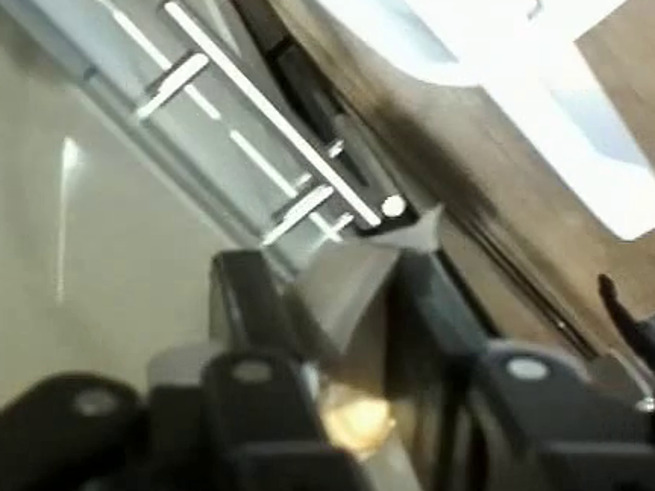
In this photo, of the spot at (545, 470) and the spot at (99, 120), the more distant one is the spot at (99, 120).
The spot at (481, 196) is more remote from the camera than the spot at (8, 432) by 51.8 inches.
From where the picture was taken, the spot at (41, 81) is about 11.2 inches away.
The spot at (305, 461) lies at roughly 4.1 inches from the camera.
Looking through the camera, the spot at (419, 126) is about 53.8 inches away.
